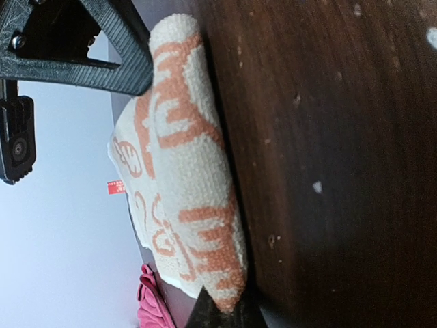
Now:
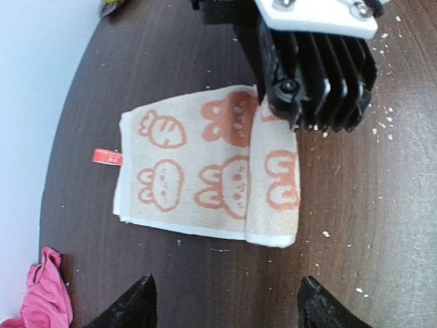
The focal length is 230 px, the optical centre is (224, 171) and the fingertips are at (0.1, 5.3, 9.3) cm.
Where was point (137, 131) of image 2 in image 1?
[119, 159]
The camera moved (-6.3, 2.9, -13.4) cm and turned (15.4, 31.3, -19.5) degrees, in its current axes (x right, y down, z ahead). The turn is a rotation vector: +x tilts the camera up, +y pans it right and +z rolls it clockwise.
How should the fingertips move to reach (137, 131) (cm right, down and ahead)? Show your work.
Same point in image 1: (119, 159)
Lens distortion: small
With the camera's turn undone = (119, 159) rotated by (-15.4, -31.3, 19.5) degrees = (-105, 147)
Parallax in x = -105 - 137 = -242 px
Pixels from centre = -105 - 224 = -329 px
Depth = (focal length * move right - pixels from centre * move ahead) / parallax = (230 * (-6.3) - (-329) * (-13.4)) / (-242) = (-1449 - 4408.6) / (-242) = -5857.6 / (-242) = 24.2 cm
Right of the camera ≈ -9.7 cm
Down from the camera ≈ -4.4 cm
Offset = (right, down, depth) - fingertips = (-9.7, -4.4, 24.2) - (0.1, 5.3, 9.3) = (-9.8, -9.7, 14.9) cm
Would closing now pinch that exact spot? no
